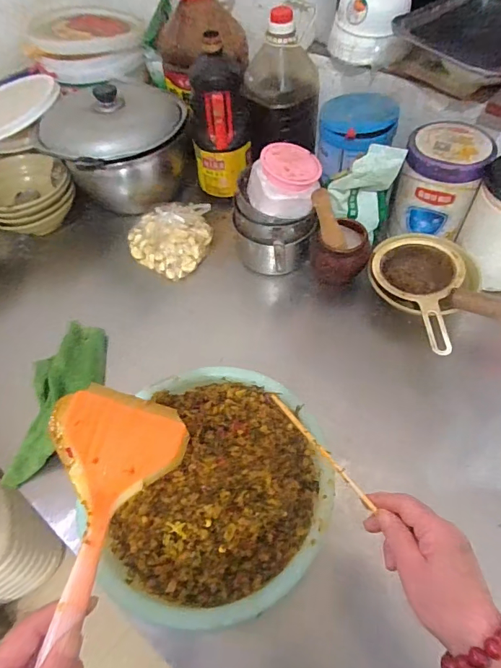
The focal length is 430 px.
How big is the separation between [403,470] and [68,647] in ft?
1.454

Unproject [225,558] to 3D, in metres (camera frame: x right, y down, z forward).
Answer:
(-0.025, 0.221, 0.420)

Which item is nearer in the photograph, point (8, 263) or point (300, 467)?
point (300, 467)

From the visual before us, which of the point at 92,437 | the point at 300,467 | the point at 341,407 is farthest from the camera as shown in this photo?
the point at 341,407

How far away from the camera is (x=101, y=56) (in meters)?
0.859

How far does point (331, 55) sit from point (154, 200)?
42.1cm

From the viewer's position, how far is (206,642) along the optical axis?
18.71 inches

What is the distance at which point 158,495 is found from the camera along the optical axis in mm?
433

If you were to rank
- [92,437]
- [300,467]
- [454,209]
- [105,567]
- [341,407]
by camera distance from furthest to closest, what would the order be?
[454,209] → [341,407] → [300,467] → [105,567] → [92,437]

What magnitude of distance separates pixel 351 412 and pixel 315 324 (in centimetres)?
16.4

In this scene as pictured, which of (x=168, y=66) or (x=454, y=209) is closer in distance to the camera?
(x=454, y=209)

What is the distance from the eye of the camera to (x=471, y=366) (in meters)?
0.687

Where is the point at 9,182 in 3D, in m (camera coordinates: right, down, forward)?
(-0.459, -0.288, 0.812)

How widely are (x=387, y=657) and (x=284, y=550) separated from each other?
0.161 m

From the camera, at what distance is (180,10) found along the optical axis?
77.6cm

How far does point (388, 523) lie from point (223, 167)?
68.4 centimetres

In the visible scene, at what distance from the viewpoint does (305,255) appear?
72.4cm

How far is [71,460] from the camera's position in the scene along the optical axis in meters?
0.329

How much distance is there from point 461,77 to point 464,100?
0.114ft

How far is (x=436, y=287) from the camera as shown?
697 mm

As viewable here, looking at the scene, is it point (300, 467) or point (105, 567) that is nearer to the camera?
point (105, 567)

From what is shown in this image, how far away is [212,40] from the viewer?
678mm

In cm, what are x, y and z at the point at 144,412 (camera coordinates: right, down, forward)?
(-9.1, 6.7, 36.3)
